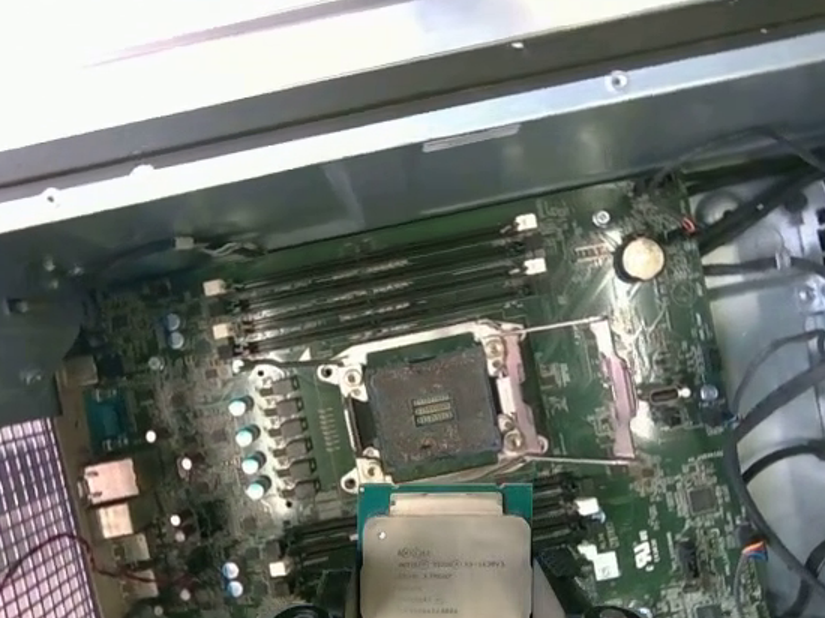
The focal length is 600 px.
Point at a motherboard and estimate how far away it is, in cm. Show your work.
Location: (527, 341)
Endpoints: (87, 505), (723, 398)
Apparent span = sqrt((723 - 87)^2 + (505 - 398)^2) = 645 px
True span ≈ 30.7 cm
Distance = focal length * true span / apparent span = 600 * 30.7 / 645 = 28.6 cm
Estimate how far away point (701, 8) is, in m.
0.14
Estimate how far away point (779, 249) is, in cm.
30.3
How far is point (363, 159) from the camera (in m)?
0.18
